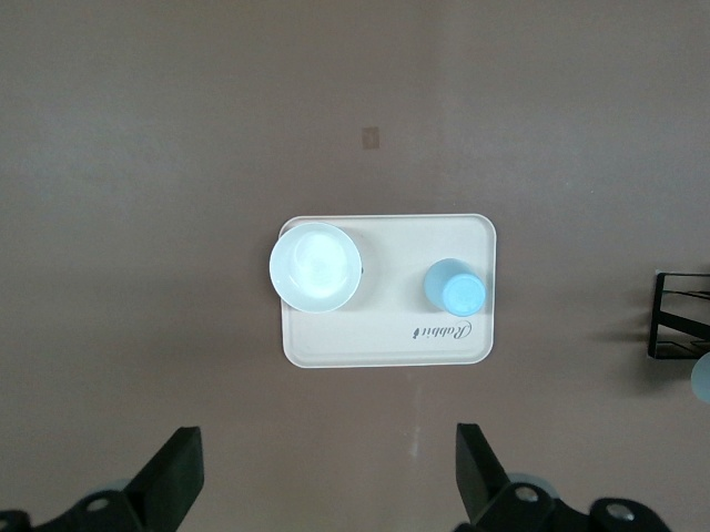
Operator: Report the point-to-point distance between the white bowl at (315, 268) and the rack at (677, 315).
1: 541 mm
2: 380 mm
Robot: 1: 541 mm
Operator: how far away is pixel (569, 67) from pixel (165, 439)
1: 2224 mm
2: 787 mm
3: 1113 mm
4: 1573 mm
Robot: 2: 787 mm
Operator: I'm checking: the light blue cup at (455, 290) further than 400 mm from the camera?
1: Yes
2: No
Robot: 1: Yes
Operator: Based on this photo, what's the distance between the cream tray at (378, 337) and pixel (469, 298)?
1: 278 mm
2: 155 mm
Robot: 2: 155 mm
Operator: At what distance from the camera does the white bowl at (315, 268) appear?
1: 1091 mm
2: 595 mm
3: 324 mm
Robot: 2: 595 mm
